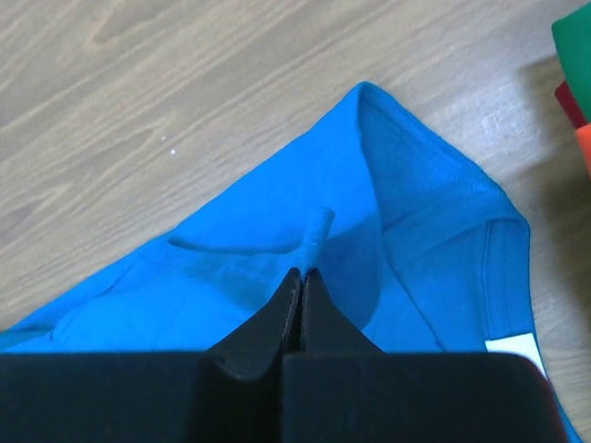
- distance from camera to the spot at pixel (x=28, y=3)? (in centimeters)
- roughly 30.6 centimeters
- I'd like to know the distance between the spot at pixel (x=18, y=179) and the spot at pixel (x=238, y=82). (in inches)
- roughly 7.3 inches
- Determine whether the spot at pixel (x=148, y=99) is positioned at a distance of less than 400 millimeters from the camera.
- yes
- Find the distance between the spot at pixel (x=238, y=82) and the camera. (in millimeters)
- roughly 259 millimeters
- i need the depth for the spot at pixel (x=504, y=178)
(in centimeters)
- roughly 21.4 centimeters
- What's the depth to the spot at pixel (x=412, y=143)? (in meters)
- roughly 0.226 meters
